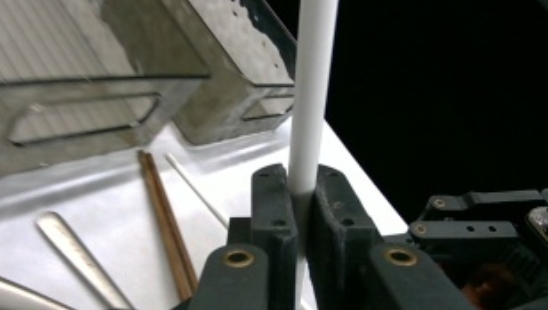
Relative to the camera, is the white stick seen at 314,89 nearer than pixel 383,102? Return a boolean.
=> True
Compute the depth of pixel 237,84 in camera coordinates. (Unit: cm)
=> About 27.6 cm
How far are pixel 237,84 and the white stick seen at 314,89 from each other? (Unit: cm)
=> About 19.9 cm
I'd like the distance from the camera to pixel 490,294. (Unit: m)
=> About 0.192 m
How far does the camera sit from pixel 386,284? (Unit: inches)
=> About 2.5 in
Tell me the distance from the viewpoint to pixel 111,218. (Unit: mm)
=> About 226 mm
